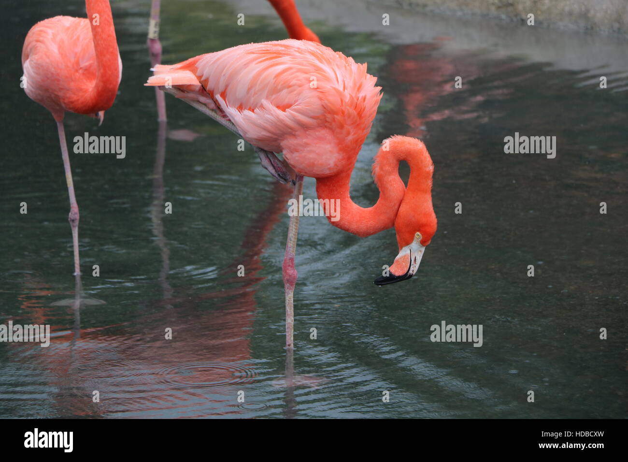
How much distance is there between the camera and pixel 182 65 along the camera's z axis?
4891 mm

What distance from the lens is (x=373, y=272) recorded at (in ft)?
17.8

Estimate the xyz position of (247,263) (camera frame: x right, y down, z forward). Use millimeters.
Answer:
(-436, 209, 5633)

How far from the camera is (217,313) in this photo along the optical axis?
4.97 metres

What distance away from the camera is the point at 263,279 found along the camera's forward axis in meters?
5.38

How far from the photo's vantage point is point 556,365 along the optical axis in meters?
4.31

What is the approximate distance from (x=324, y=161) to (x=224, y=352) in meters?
1.15

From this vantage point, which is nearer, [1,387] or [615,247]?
[1,387]

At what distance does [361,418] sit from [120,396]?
1153 mm

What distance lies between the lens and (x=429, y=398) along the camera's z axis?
4.04 metres

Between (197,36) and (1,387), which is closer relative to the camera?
(1,387)

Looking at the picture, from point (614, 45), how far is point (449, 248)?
17.4 ft

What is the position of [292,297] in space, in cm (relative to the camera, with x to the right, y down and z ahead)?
(-11, 34, 448)

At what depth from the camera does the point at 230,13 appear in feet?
39.8

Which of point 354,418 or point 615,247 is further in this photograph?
point 615,247

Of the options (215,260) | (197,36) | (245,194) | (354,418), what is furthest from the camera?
(197,36)

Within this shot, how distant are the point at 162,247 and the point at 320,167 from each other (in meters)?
2.01

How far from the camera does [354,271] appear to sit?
5461 mm

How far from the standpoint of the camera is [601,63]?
9.20 metres

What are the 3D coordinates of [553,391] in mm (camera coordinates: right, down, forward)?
(1128, 754, 4074)

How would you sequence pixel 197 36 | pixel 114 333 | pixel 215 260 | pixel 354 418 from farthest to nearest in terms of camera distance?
pixel 197 36
pixel 215 260
pixel 114 333
pixel 354 418

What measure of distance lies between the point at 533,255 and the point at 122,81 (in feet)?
18.3
